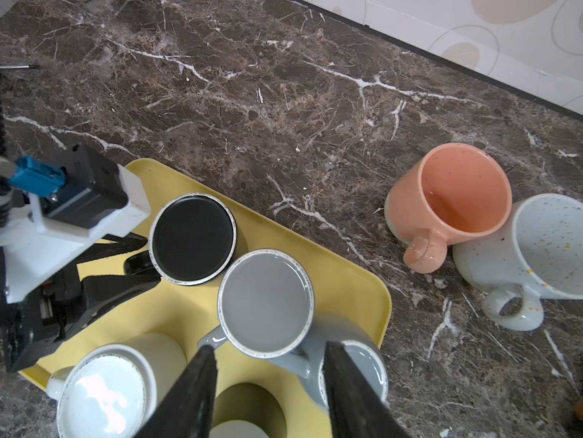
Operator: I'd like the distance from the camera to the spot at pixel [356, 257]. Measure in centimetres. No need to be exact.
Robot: 32 cm.
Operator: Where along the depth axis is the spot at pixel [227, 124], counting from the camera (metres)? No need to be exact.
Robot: 0.36 m.
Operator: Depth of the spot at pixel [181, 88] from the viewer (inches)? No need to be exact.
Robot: 14 in.
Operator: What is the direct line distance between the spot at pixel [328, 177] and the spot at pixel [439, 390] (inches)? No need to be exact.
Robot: 10 in.
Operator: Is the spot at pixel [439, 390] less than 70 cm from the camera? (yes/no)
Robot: Yes.
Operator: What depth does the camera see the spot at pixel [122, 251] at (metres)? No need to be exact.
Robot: 0.23 m.
